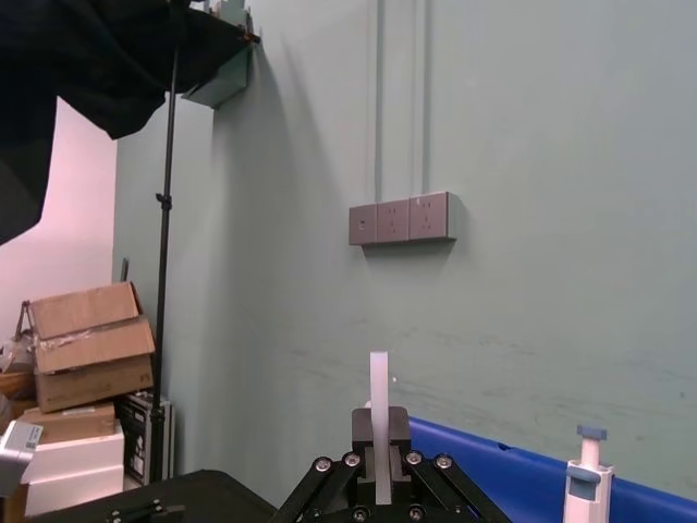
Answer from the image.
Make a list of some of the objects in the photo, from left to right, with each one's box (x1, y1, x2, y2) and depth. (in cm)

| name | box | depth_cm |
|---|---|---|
| black cloth | [0, 0, 248, 244] | 108.7 |
| cardboard box | [20, 403, 115, 445] | 151.9 |
| white box | [22, 422, 124, 485] | 141.5 |
| white box | [25, 464, 124, 516] | 142.2 |
| cardboard box | [28, 282, 155, 413] | 158.7 |
| black cloth | [32, 471, 276, 523] | 75.4 |
| wall power socket | [350, 192, 456, 246] | 81.3 |
| white bottle | [564, 425, 614, 523] | 26.9 |

